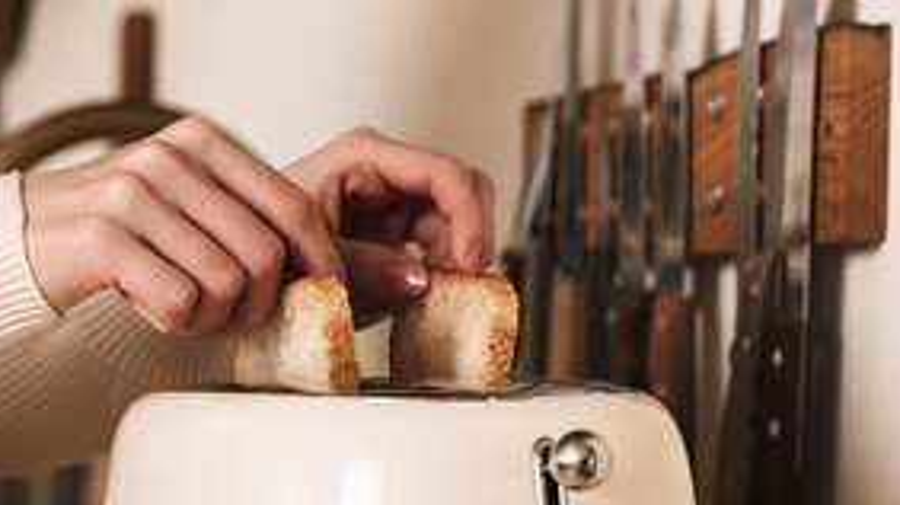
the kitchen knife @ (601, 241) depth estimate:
1923 millimeters
